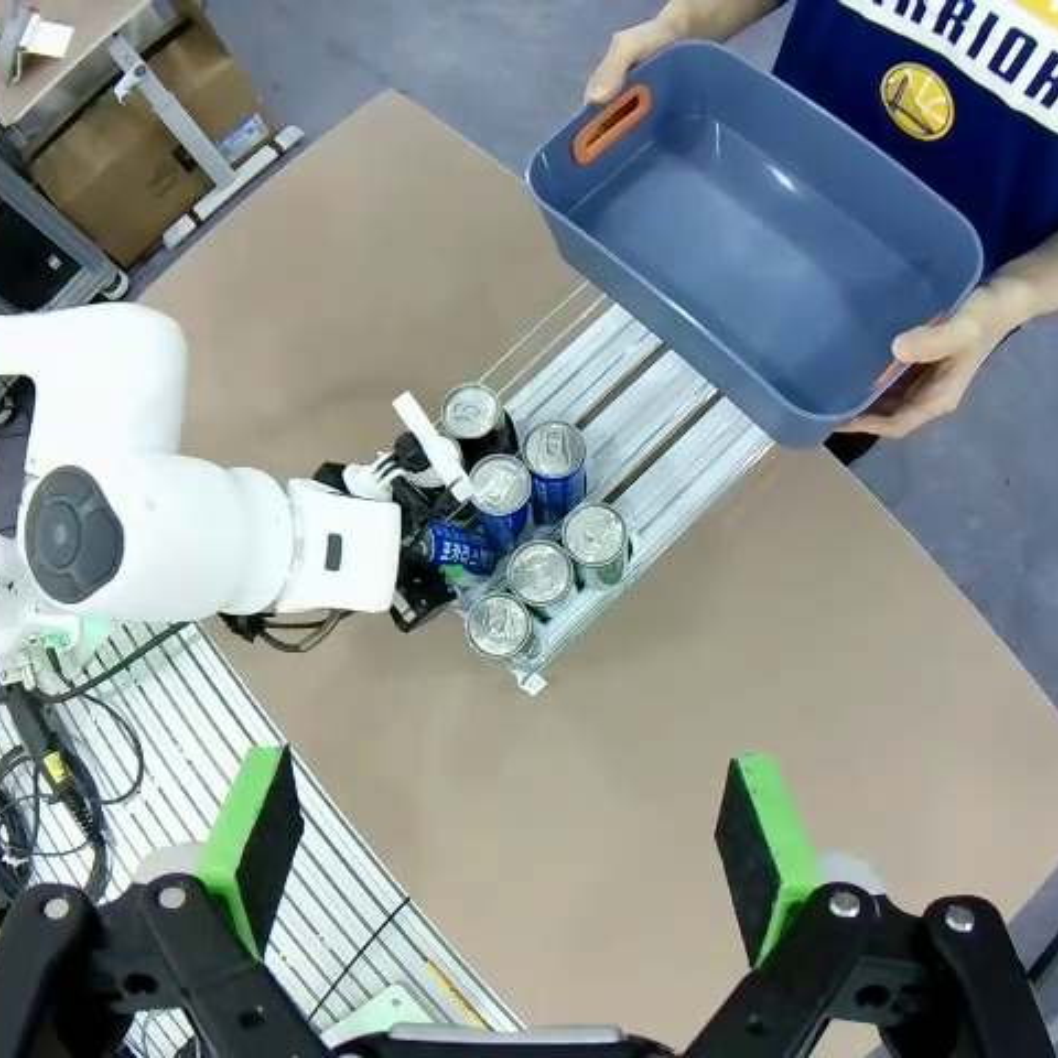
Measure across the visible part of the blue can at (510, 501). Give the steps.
Real size ≈ 4.3 cm
Endpoints: (475, 505), (530, 500)
Size in the image = √((530 - 475)² + (505 - 500)²) = 55 px
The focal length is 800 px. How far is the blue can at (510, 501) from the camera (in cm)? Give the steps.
Depth = focal length · real size / size in the image = 800 · 4.3 / 55 = 62.5 cm
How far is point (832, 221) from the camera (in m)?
0.527
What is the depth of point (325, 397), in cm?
83.8
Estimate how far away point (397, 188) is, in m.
0.875
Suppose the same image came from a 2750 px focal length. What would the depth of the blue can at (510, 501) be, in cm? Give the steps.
Depth = focal length · real size / size in the image = 2750 · 4.3 / 55 = 215.0 cm
